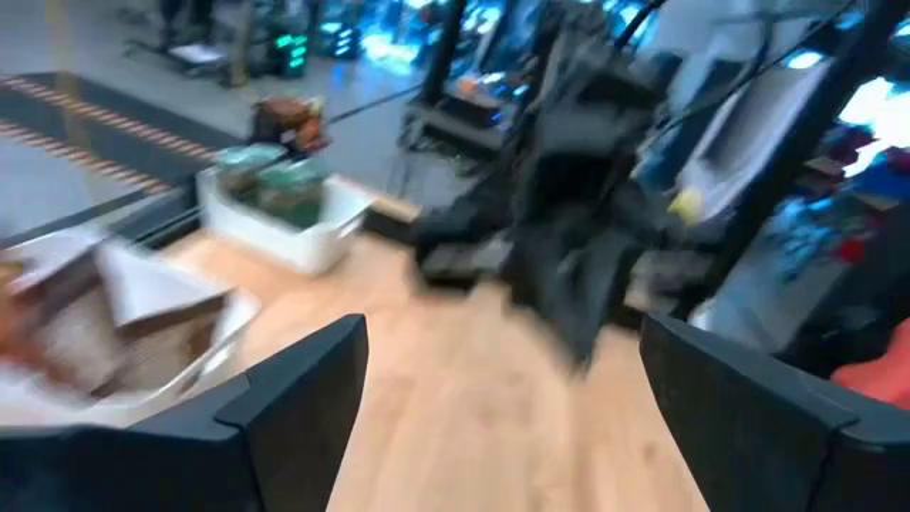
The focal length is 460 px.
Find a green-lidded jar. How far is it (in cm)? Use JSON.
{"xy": [292, 182], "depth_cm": 60.8}
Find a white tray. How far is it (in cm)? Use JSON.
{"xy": [310, 249], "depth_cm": 61.0}
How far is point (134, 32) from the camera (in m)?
4.41
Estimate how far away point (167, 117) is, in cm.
304.8
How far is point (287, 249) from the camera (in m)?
0.62
